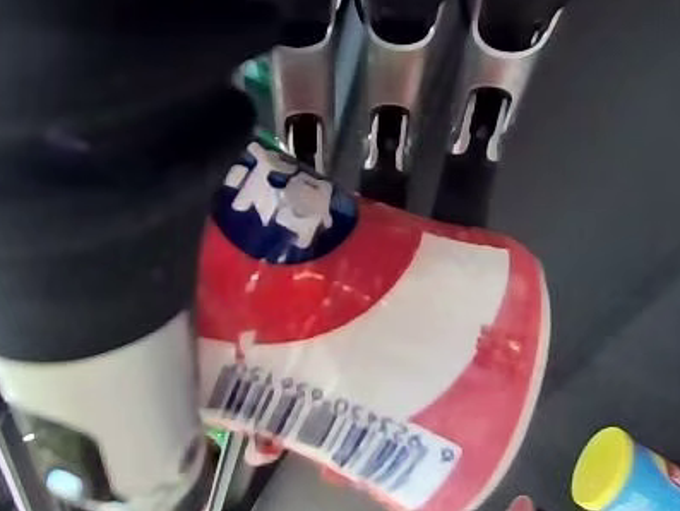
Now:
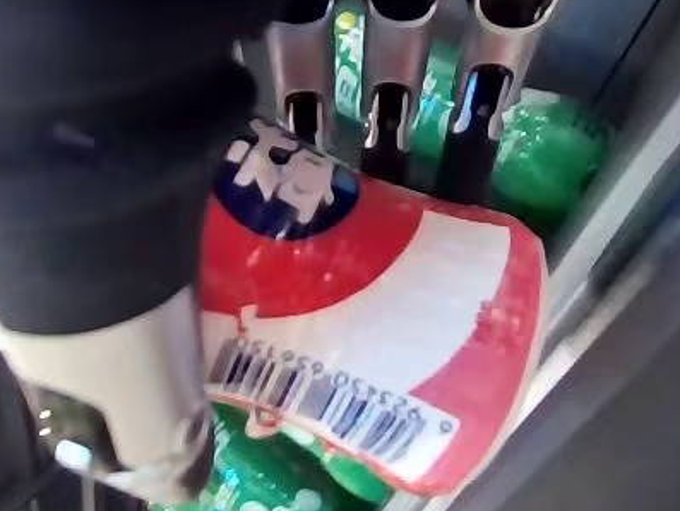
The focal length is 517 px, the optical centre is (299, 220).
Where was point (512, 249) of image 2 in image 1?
moved
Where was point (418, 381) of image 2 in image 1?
moved
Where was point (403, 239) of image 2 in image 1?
moved
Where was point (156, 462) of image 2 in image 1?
on the gripper
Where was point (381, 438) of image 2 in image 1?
moved
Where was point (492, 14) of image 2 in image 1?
on the gripper
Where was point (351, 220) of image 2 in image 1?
moved
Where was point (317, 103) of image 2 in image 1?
moved
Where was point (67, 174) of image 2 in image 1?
on the gripper
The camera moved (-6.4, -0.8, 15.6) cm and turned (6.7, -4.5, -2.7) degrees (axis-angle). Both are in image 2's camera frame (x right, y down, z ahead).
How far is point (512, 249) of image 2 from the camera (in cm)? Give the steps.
Match in image 1: it moved, so can't triangulate
Depth ≈ 10.4 cm
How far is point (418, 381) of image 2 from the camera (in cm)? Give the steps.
Match in image 1: it moved, so can't triangulate
Depth ≈ 9.1 cm
